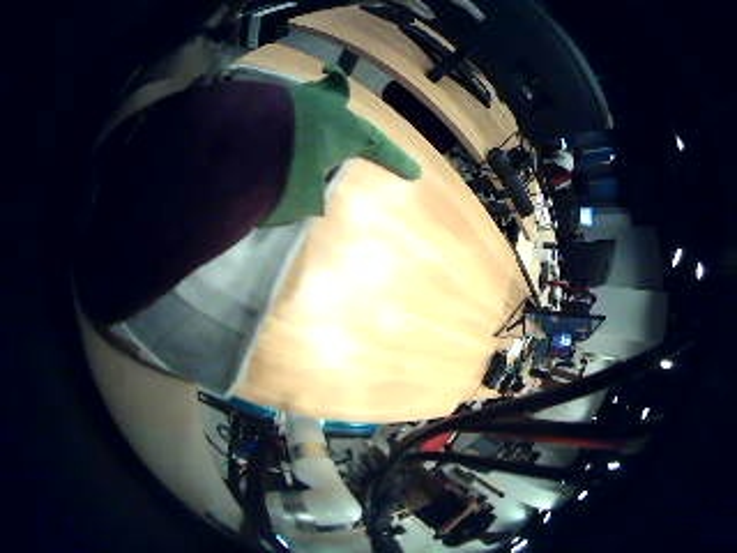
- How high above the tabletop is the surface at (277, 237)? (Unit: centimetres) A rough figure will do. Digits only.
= 3
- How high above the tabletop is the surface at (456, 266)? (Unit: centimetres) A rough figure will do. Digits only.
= 0
